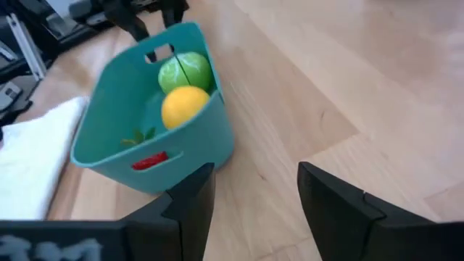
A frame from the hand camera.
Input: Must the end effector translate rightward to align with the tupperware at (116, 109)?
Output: nope
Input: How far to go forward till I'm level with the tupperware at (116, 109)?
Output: approximately 11 cm
